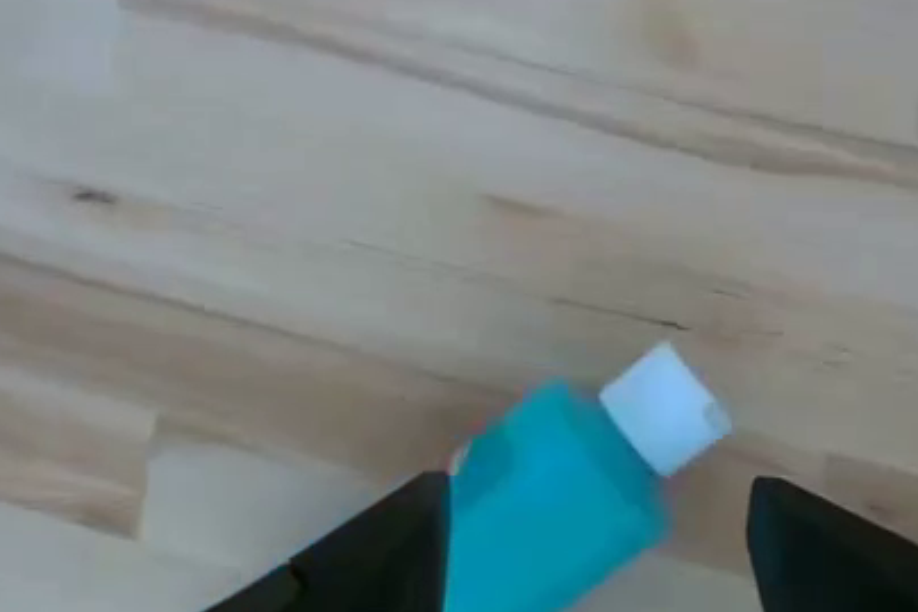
Query: Taking image rows numbered from the top, is the row of the smaller teal bottle at (x=560, y=513) minus the row of the white cap at (x=664, y=410) positive or negative?
Result: Positive.
Query: To set a cup down as far from the white cap at (x=664, y=410) as possible, which side of the image should it go on, right or left?
Result: Left.
